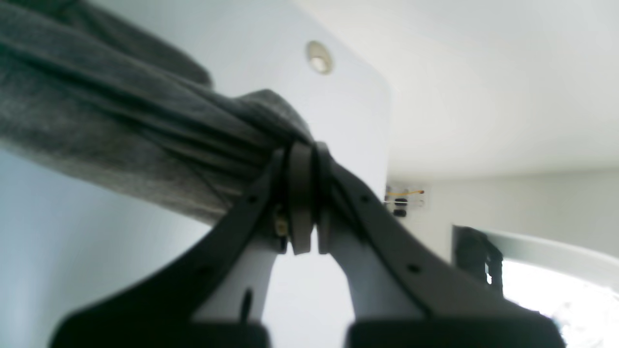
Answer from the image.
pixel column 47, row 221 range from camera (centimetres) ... 25.3
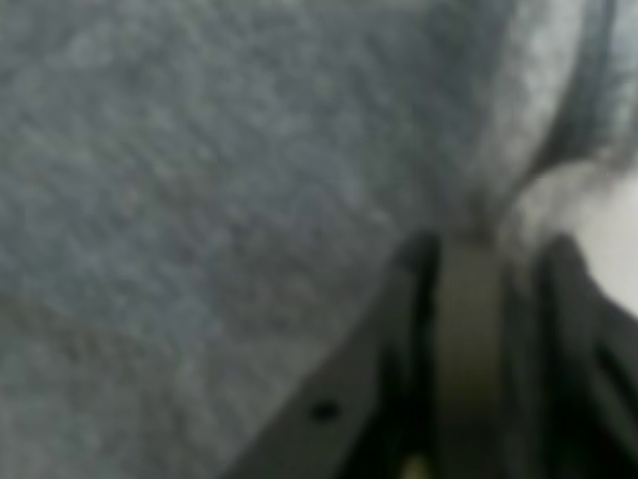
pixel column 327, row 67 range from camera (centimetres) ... 12.8
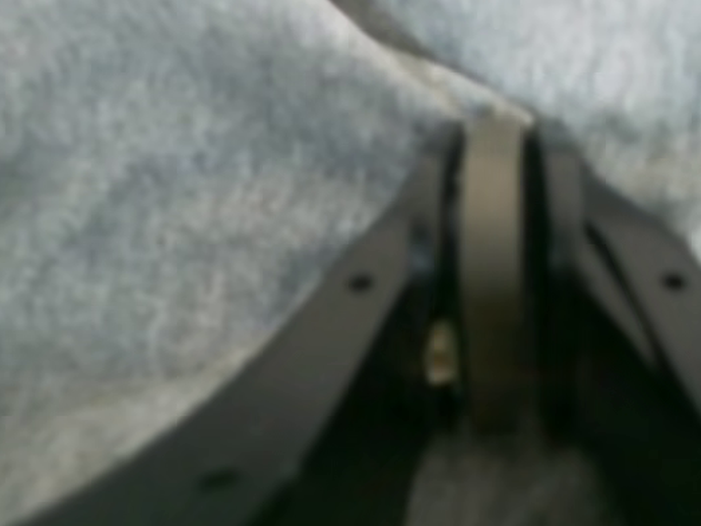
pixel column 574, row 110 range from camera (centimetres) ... 10.7
